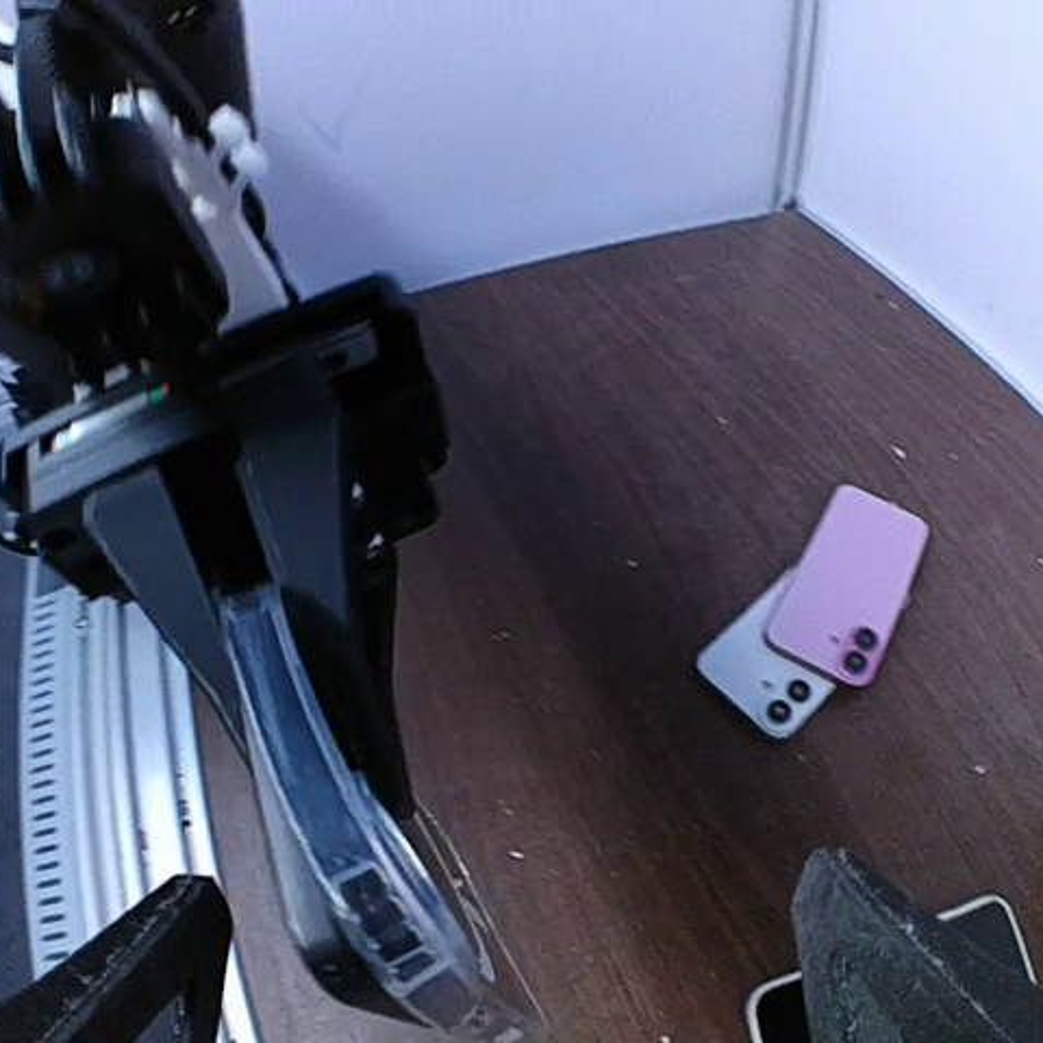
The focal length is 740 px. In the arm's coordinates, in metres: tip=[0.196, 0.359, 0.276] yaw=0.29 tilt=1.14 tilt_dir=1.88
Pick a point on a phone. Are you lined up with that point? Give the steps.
Phone: pixel (839, 609)
Going straight down, the gripper lands at: (541, 1013)
Gap right in the image ≈ 0.186 m
Gap up in the image ≈ 0.207 m
Image right, in the arm's axes = (cos(yaw), sin(yaw)) = (cos(0.29), sin(0.29)) = (0.958, 0.286)
Image up, in the arm's axes = (-sin(yaw), cos(yaw)) = (-0.286, 0.958)
Move = gap right × image right + gap up × image up = 0.186 × (0.958, 0.286) + 0.207 × (-0.286, 0.958) = (0.119, 0.252) m
New position = tip + move = (0.196, 0.359) + (0.119, 0.252) = (0.315, 0.611) m
Distance to move = √(0.119² + 0.252²) = 0.279 m
Lined up (within 0.02 m)? 0.279 ≥ 0.02, so no
